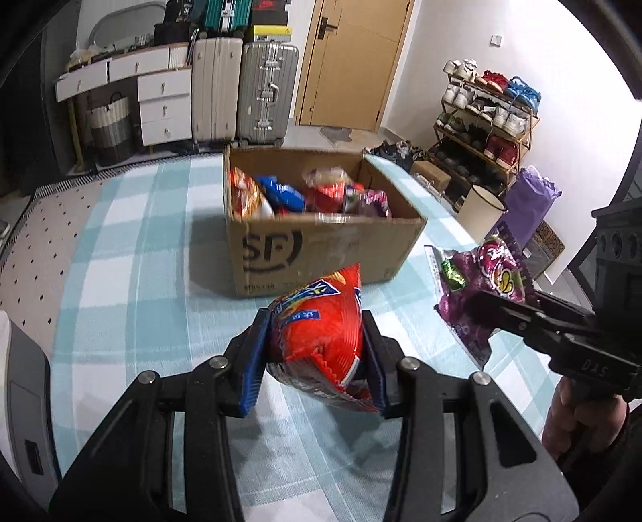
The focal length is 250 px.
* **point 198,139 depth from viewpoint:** 136.3 cm.
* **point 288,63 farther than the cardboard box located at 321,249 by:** 95.4 cm.
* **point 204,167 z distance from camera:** 43.0 cm.
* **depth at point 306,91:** 181.3 cm.
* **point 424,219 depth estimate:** 24.0 cm.
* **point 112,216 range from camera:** 29.7 cm.
